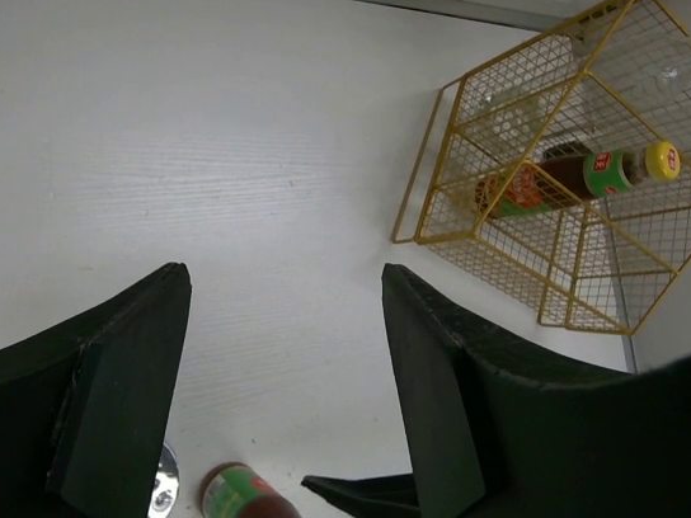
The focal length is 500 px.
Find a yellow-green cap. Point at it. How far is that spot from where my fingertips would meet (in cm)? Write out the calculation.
Where the fingertips would meet: at (285, 274), depth ≈ 14.9 cm
Yellow-green cap: at (663, 163), depth ≈ 40.4 cm
Ahead = object depth − fingertip depth = 40.4 − 14.9 = 25.5 cm
Right of the fingertips ≈ 30.1 cm
Down from the fingertips ≈ -6.3 cm
Total distance = √(ahead² + right² + down²) = √(25.5² + 30.1² + (-6.3)²) = 39.9 cm
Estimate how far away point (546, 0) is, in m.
0.700
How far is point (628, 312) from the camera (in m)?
0.724
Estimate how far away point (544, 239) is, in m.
0.658
